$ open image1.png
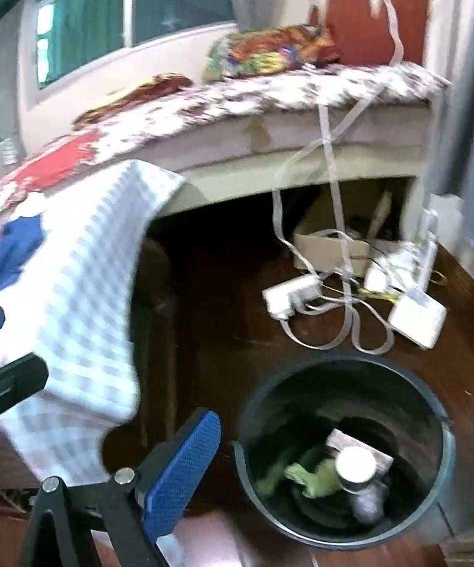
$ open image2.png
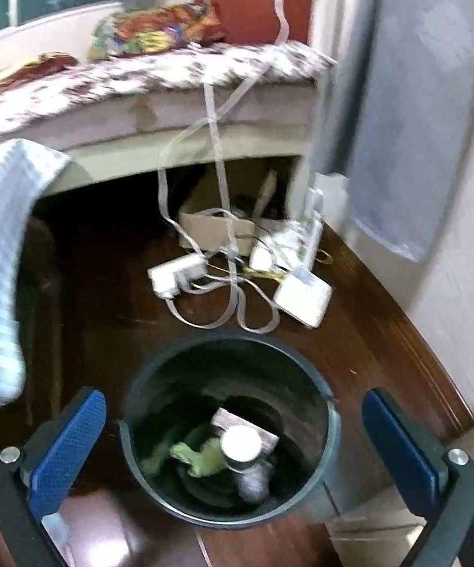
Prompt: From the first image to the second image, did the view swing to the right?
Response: yes

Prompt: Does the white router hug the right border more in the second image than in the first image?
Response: no

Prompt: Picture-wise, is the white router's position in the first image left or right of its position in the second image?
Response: right

